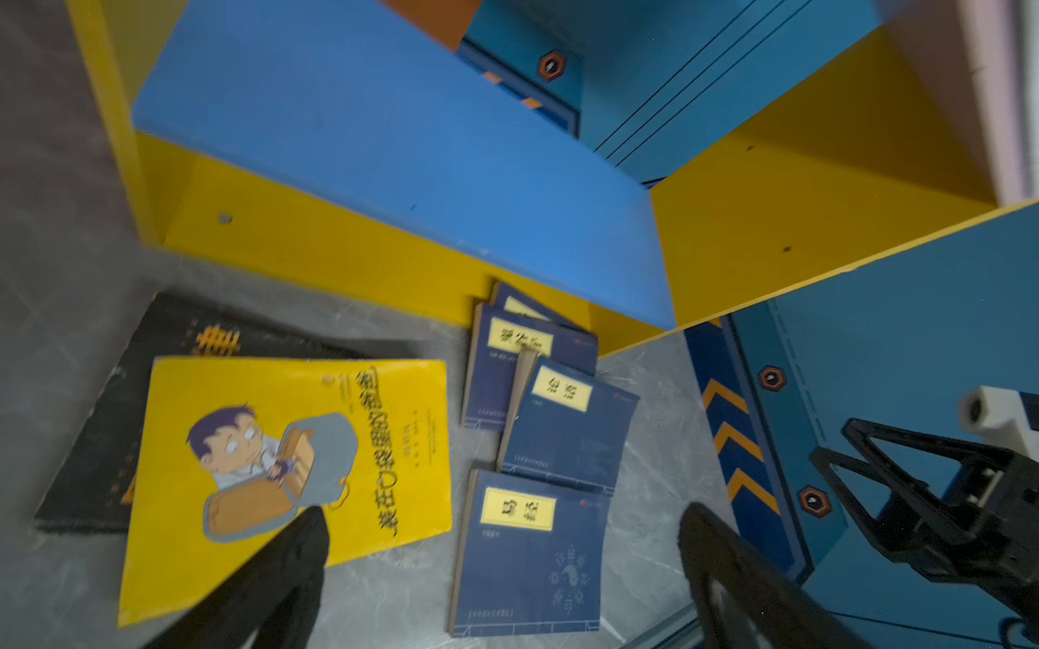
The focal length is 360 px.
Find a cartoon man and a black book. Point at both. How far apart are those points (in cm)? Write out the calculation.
Cartoon man: pixel (232, 447), depth ≈ 25.3 cm
Black book: pixel (182, 328), depth ≈ 26.6 cm
Gap across the image ≈ 9.0 cm
Depth gap = 26.6 - 25.3 = 1.3 cm
Straight-line distance = √(gap across the image² + depth gap²) = √(9.0² + 1.3²) = 9.1 cm
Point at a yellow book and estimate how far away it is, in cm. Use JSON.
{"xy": [268, 438], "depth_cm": 26.7}
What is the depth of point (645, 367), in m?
0.634
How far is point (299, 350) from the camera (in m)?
0.309
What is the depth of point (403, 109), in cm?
29.5
